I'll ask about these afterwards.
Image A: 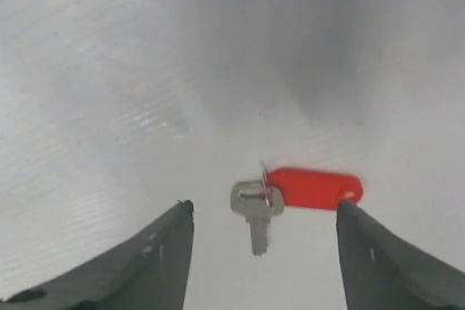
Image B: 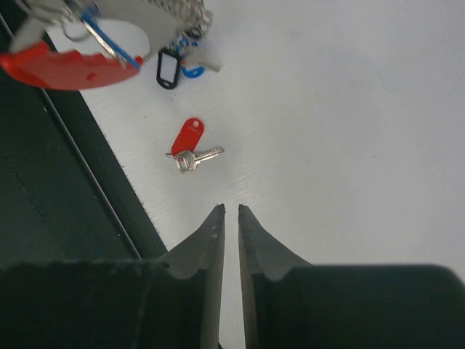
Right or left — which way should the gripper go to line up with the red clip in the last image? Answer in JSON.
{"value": "left"}

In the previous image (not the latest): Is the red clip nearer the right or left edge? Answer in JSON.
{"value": "right"}

